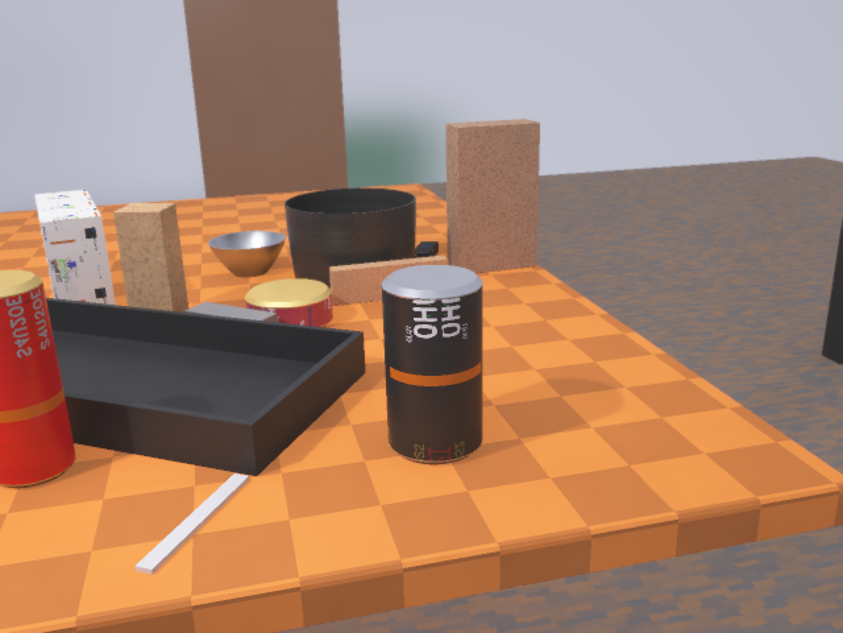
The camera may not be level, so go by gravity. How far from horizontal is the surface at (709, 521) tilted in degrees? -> 90 degrees
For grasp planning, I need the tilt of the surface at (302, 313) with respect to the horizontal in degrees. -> 89 degrees
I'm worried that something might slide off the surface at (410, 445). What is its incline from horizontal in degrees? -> 90 degrees
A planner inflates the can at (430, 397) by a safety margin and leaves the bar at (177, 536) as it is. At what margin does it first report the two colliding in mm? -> 97 millimetres
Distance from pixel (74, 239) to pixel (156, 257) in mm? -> 105 millimetres
